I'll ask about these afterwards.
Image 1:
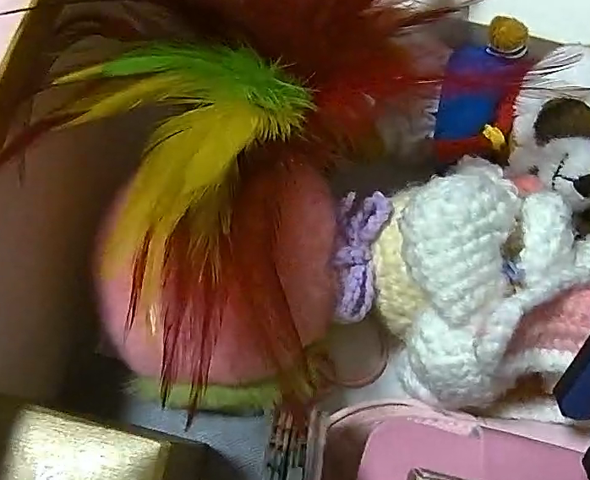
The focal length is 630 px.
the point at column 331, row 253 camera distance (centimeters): 18.7
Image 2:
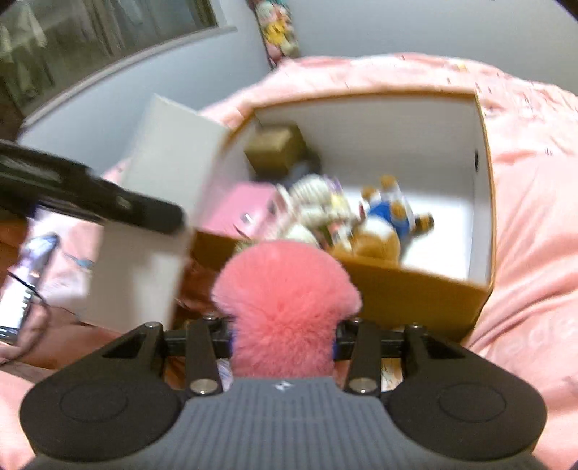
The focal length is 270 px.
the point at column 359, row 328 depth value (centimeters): 9.1
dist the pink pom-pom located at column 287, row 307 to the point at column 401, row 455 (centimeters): 7.7
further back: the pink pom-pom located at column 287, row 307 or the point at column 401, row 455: pink pom-pom located at column 287, row 307
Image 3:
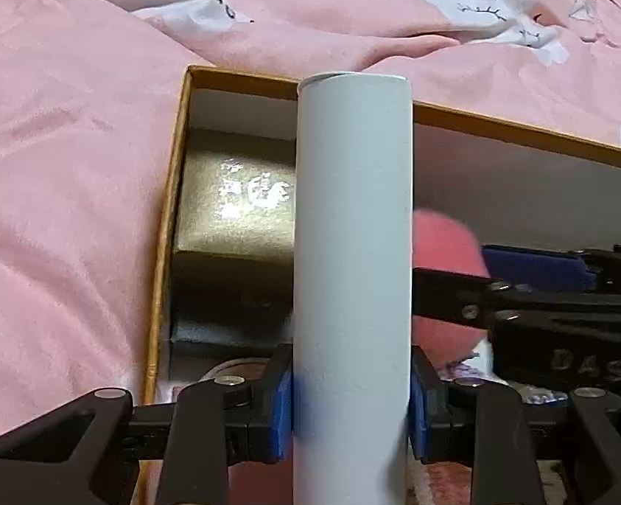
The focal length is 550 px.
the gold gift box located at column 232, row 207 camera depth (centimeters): 21.8
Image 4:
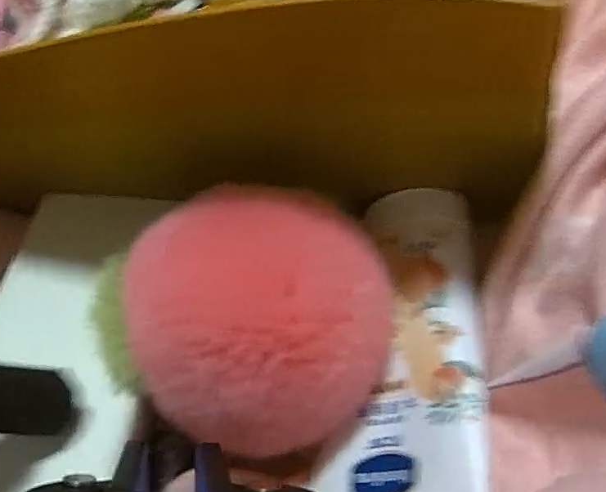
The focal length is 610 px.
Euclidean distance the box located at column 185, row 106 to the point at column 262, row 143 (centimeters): 2.8
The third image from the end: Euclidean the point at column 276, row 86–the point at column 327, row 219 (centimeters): 49.5
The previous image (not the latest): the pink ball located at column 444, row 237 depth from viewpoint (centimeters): 24.5
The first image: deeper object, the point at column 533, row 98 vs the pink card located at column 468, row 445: point at column 533, row 98
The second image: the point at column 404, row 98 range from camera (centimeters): 24.2
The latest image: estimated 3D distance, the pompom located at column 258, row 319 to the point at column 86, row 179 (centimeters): 10.6
